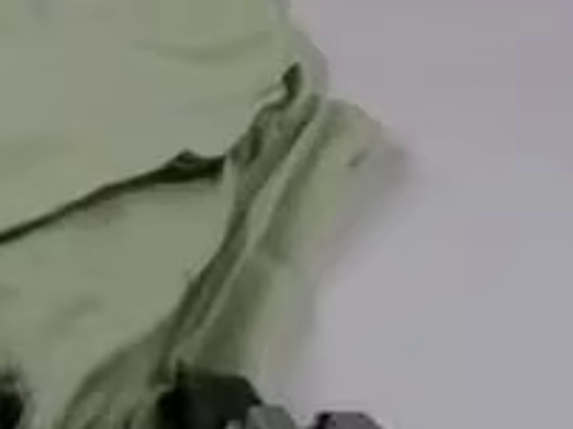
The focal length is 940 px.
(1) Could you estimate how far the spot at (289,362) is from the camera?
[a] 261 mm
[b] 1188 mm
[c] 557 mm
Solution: a
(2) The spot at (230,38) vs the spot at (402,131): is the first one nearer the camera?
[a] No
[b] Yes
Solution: a
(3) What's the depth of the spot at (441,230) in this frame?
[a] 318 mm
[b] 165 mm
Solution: a
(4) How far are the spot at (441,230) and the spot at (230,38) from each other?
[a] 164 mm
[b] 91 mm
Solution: a
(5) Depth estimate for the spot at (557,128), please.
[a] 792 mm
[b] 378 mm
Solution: b
